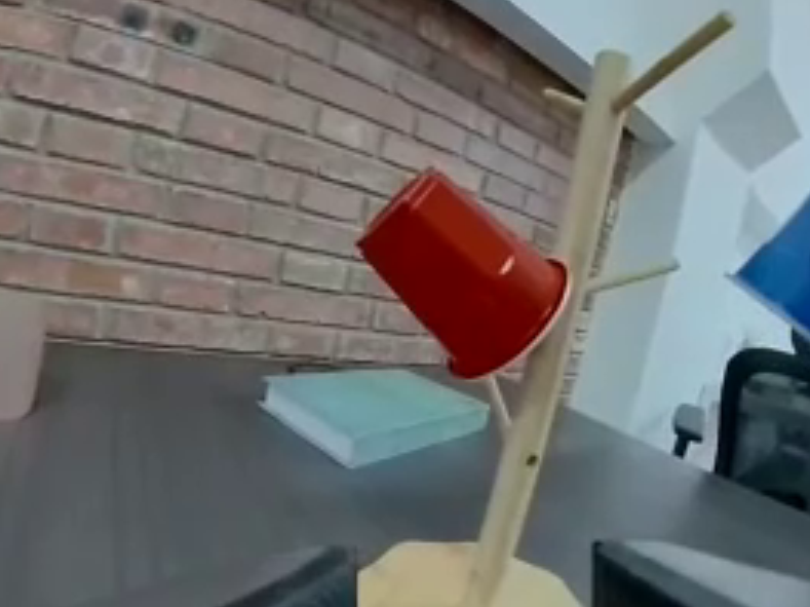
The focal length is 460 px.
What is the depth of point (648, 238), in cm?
114.9
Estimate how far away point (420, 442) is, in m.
0.52
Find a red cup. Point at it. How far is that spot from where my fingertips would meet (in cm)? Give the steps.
Where the fingertips would meet: pixel (501, 525), depth ≈ 11.0 cm
Red cup: pixel (488, 297), depth ≈ 18.8 cm
Ahead = object depth - fingertip depth = 18.8 - 11.0 = 7.8 cm
Right of the fingertips ≈ -0.1 cm
Down from the fingertips ≈ -5.9 cm
Distance = sqrt(ahead^2 + right^2 + down^2) = sqrt(7.8^2 + (-0.1)^2 + (-5.9)^2) = 9.8 cm
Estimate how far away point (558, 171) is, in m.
1.05
